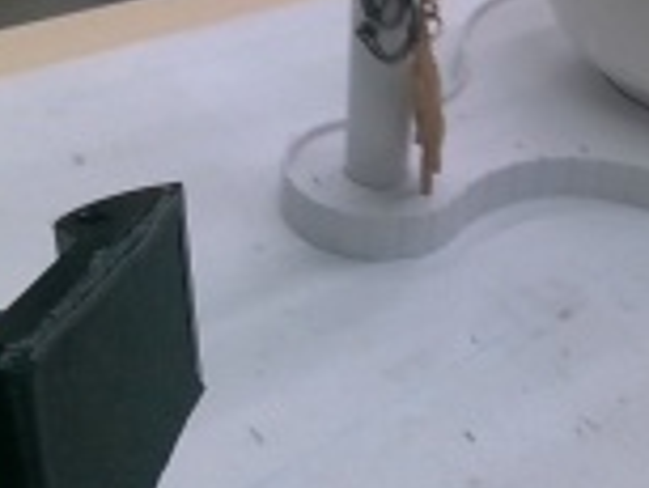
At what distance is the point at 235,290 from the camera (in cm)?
26.2

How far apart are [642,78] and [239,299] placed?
0.510 ft

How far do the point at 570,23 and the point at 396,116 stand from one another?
0.087 m

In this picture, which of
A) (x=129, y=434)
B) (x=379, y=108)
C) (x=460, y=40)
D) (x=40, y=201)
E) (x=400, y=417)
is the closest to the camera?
(x=129, y=434)

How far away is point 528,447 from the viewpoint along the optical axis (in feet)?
0.718

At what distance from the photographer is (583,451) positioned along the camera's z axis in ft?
0.716

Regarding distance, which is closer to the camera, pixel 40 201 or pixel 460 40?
pixel 40 201

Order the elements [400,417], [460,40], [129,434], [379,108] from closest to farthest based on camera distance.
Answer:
[129,434], [400,417], [379,108], [460,40]

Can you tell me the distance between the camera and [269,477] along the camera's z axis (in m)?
0.212

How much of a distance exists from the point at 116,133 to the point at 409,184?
10.6cm

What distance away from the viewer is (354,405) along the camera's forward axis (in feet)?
0.751

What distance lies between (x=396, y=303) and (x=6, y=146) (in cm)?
14.4

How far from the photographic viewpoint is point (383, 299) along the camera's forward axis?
26.0 centimetres

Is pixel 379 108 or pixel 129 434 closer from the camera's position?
pixel 129 434

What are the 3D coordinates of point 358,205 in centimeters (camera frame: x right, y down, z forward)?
(1.1, -1.1, 27.2)

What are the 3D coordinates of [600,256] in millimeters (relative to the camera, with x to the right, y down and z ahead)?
(85, 4, 277)

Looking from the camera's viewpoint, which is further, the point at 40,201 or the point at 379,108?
the point at 40,201

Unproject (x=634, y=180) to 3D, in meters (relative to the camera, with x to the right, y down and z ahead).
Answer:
(0.103, -0.021, 0.295)

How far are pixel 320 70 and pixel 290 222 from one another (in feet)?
0.332

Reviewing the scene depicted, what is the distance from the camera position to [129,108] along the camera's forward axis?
0.336 m

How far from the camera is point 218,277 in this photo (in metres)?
0.266

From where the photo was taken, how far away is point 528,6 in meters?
0.394

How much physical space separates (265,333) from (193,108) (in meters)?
0.118
